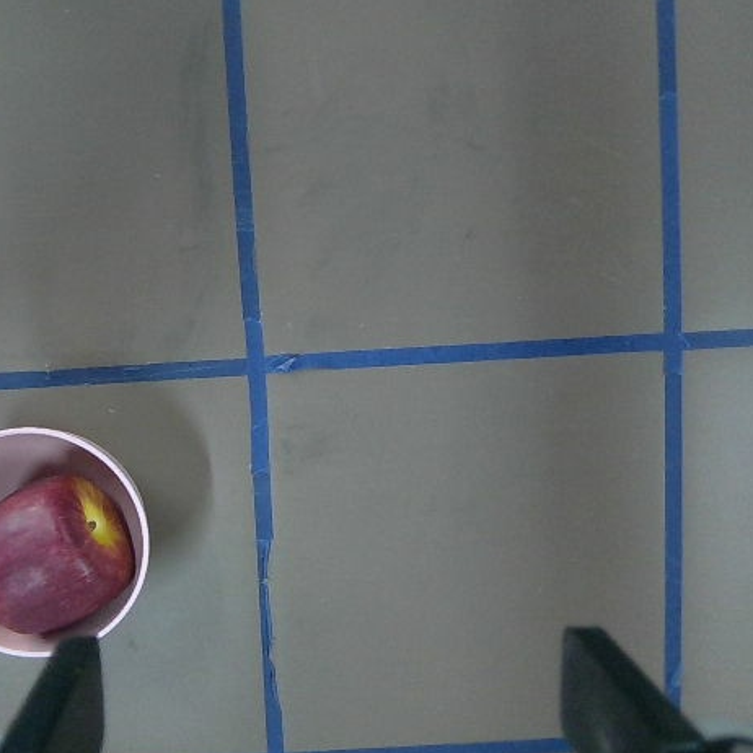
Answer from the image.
How much space is there between your fingertips and the small deep pink bowl seen at [4, 460]?

29.8 cm.

